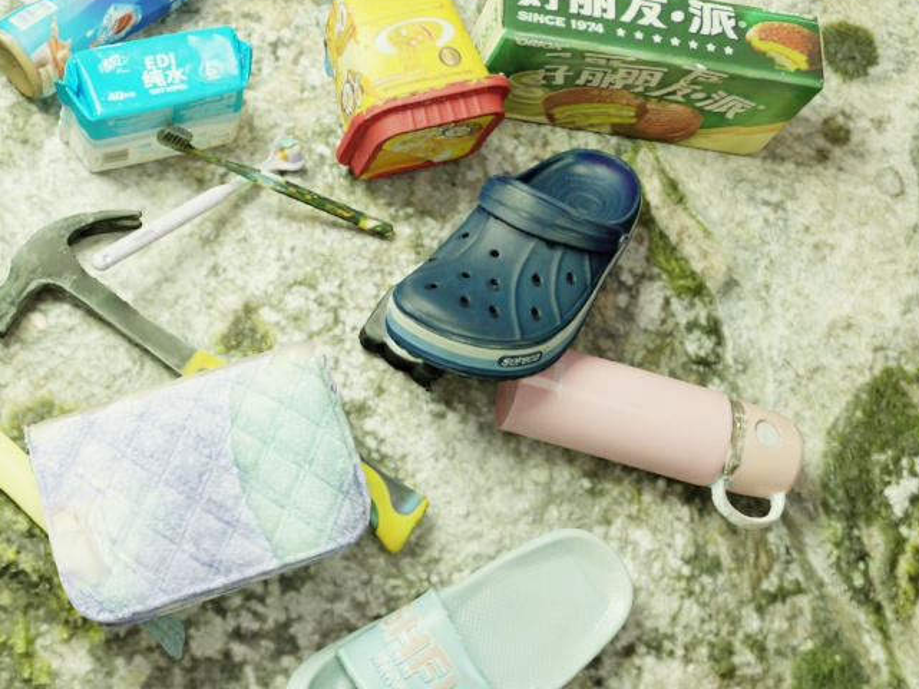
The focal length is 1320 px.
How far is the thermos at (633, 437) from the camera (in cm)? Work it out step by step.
Edge pixels: (498, 385), (784, 501)
True size across the view ~ 20.8 cm
Size in pixels = sqrt((784 - 498)**2 + (501 - 385)**2) = 309 px
Depth = focal length * true size / size in pixels = 1320 * 20.8 / 309 = 88.9 cm
